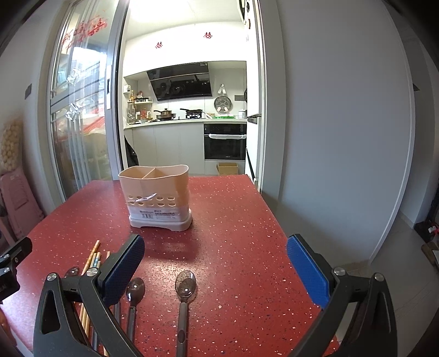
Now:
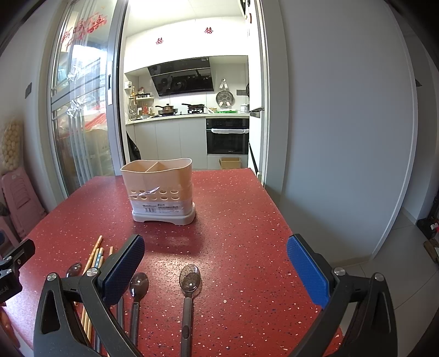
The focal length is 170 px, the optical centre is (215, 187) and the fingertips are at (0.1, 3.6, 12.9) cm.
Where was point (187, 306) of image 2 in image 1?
[183, 311]
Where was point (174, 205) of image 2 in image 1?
[171, 211]
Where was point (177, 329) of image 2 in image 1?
[173, 333]
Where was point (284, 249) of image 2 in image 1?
[281, 254]
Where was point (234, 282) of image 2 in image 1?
[229, 288]
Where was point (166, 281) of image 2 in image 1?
[163, 286]
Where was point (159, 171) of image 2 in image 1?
[156, 178]
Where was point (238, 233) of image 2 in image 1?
[234, 240]
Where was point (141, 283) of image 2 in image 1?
[137, 288]
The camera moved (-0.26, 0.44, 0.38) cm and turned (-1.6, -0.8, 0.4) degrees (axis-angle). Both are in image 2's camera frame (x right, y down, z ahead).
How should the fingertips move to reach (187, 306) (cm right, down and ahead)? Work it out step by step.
Same point in image 1: (183, 311)
Lens distortion: too large to triangulate
Depth by eye ≈ 18.5 cm
Right of the camera ≈ -3.8 cm
Down from the camera ≈ 16.1 cm
From the fingertips = (right, down, depth) − fingertips = (-3.8, 16.1, 18.5) − (0.1, 3.6, 12.9) = (-3.9, 12.5, 5.6) cm
Would the fingertips close on that exact spot? no
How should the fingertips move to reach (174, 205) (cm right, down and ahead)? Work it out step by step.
Same point in image 1: (171, 211)
Lens distortion: small
Without the rotation = (171, 211) rotated by (1.6, 0.8, -0.4) degrees = (174, 206)
Shift in y = 206 − 205 = 1 px, too small to triangulate
Depth by eye ≈ 34.4 cm
Right of the camera = (x − centre x) × depth ÷ focal length = (174 − 215) × 34.4 ÷ 170 = -8.3 cm
Down from the camera = (y − centre y) × depth ÷ focal length = (205 − 187) × 34.4 ÷ 170 = 3.6 cm
From the fingertips = (right, down, depth) − fingertips = (-8.3, 3.6, 34.4) − (0.1, 3.6, 12.9) = (-8.4, 0.0, 21.5) cm
Would the fingertips close on that exact spot? no
